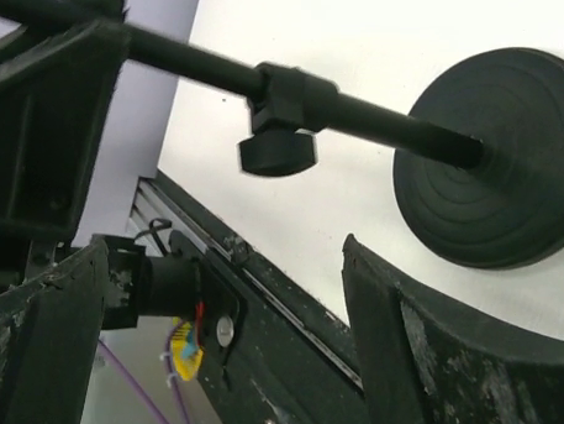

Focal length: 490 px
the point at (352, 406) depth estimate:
0.326 meters
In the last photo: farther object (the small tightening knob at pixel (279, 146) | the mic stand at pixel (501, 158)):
the mic stand
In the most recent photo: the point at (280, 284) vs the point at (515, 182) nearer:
the point at (515, 182)
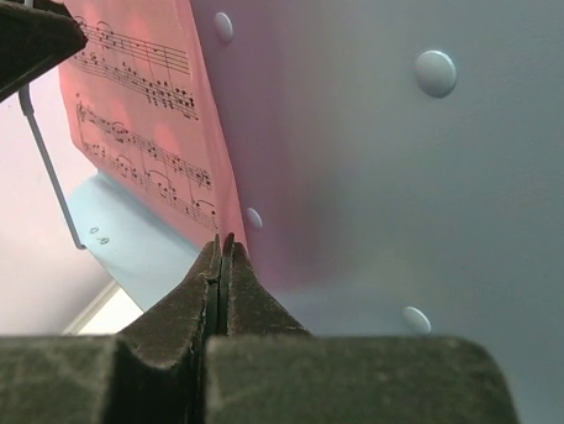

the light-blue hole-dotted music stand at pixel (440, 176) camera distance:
0.096 meters
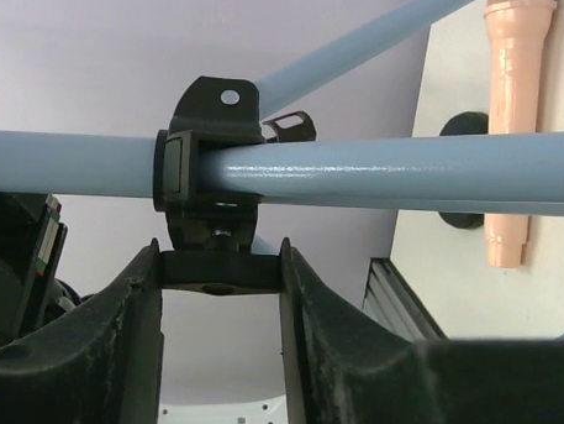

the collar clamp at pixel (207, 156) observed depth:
0.125 meters
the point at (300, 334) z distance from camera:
0.092 meters
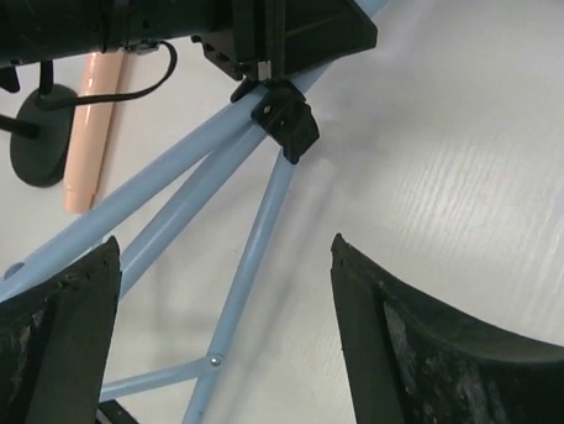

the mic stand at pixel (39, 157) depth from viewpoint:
0.492 meters
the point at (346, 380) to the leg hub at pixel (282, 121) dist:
0.171 meters
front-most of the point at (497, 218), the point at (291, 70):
the point at (291, 70)
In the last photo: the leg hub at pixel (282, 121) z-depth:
0.267 meters
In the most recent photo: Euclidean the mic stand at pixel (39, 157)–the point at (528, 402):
0.528 meters
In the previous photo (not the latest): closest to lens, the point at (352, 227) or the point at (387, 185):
the point at (387, 185)
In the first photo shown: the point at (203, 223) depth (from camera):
0.545 meters
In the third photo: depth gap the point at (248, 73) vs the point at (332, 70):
0.470 meters
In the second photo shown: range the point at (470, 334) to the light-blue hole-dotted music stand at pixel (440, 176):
0.038 meters
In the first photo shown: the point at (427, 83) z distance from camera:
0.305 meters
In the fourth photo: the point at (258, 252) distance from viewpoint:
0.321 meters
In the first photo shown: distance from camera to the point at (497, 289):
0.253 meters
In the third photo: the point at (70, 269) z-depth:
0.700 meters
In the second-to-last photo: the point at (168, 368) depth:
0.805 meters
